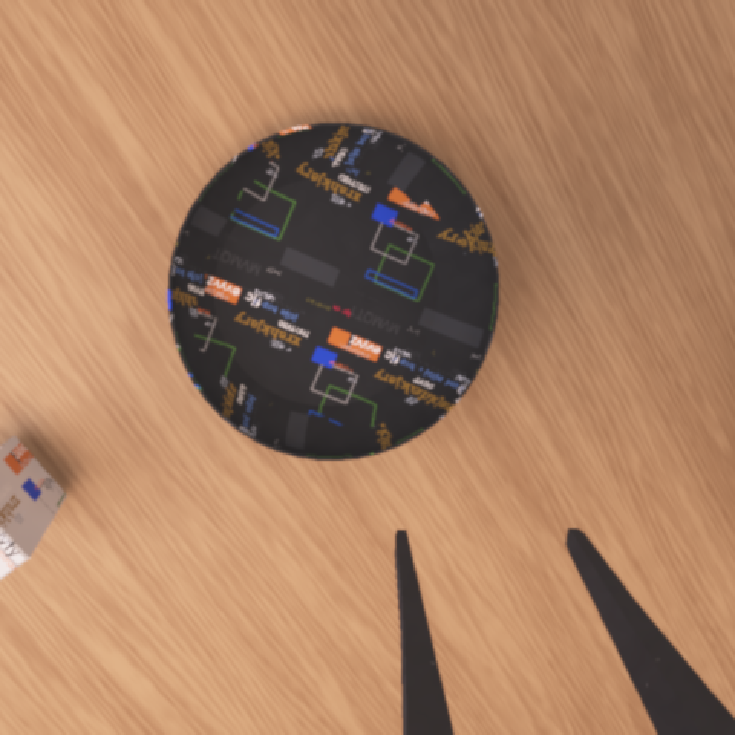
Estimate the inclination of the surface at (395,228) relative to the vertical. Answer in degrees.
90 degrees

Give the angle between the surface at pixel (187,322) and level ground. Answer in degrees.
59 degrees

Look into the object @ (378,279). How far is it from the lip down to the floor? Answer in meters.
0.023 m

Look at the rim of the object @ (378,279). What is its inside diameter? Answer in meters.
0.116 m

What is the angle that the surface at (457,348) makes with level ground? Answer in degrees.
55 degrees

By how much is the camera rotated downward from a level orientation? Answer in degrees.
74 degrees

